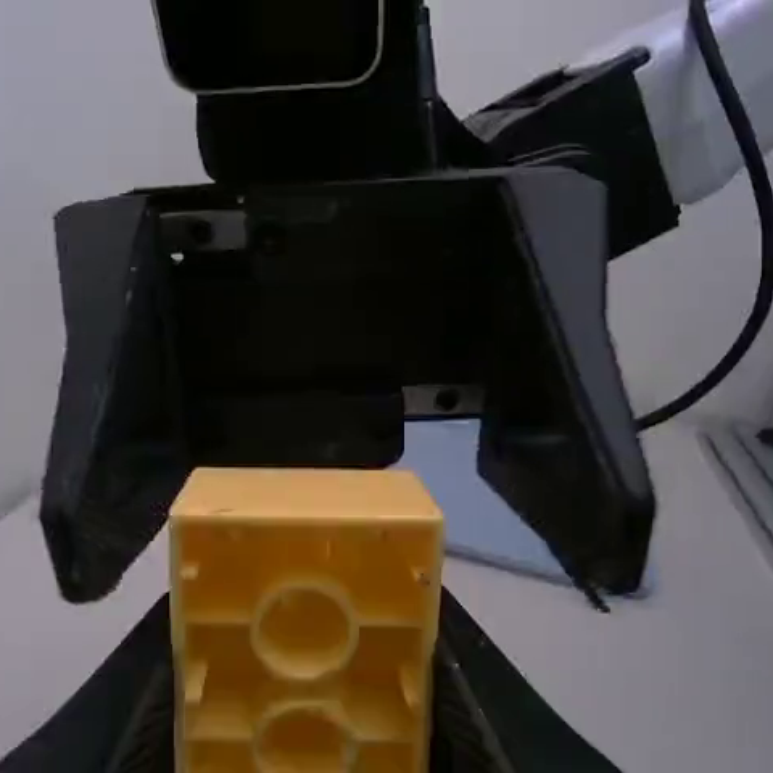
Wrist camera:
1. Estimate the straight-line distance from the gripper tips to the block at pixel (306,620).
My estimate: 2 cm.
